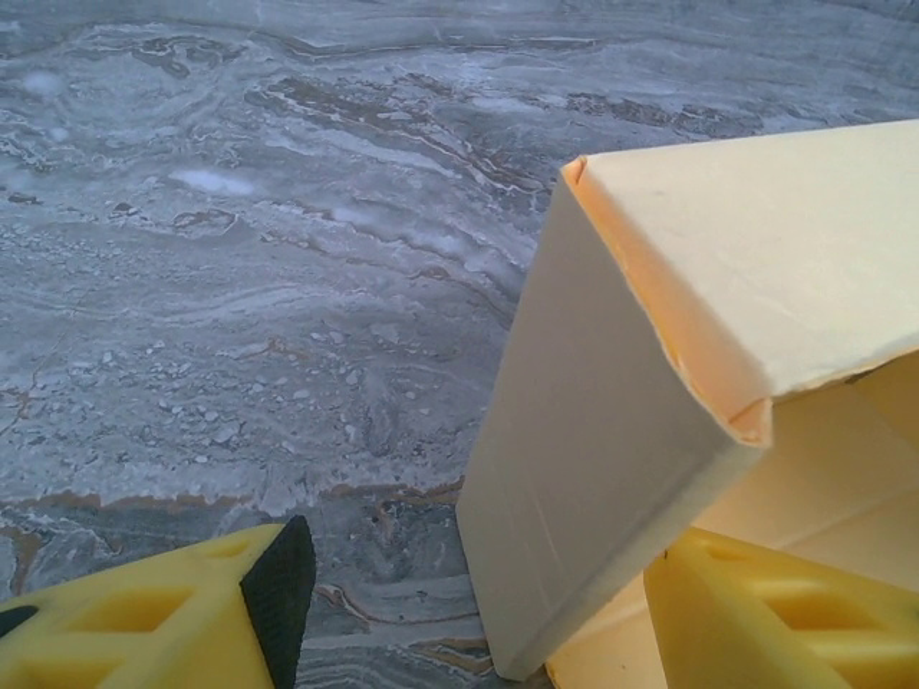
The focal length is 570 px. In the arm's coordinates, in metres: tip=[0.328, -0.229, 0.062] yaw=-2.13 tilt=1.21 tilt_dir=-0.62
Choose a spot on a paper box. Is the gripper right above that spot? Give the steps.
Paper box: pixel (720, 302)
Going straight down, the gripper lands at: (442, 639)
Error right in the image ≈ 0.016 m
Error up in the image ≈ 0.004 m
Image right, in the arm's axes = (cos(yaw), sin(yaw)) = (cos(-2.13), sin(-2.13)) = (-0.531, -0.848)
Image up, in the arm's axes = (-sin(yaw), cos(yaw)) = (0.848, -0.531)
Move = error right × image right + error up × image up = 0.016 × (-0.531, -0.848) + 0.004 × (0.848, -0.531) = (-0.005, -0.016) m
Goal = tip + move = (0.328, -0.229) + (-0.005, -0.016) = (0.323, -0.245) m
Distance to move = √((-0.005)² + (-0.016)²) = 0.017 m
Lined up (within 0.02 m)? 0.017 < 0.02, so yes
